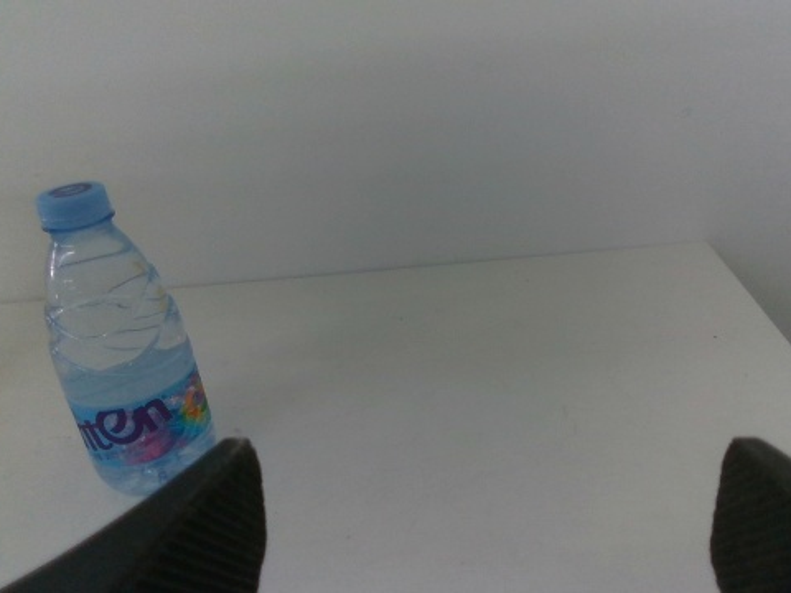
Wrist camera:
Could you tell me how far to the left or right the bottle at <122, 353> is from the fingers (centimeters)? left 16.7
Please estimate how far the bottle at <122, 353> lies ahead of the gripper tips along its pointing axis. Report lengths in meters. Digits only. 0.233
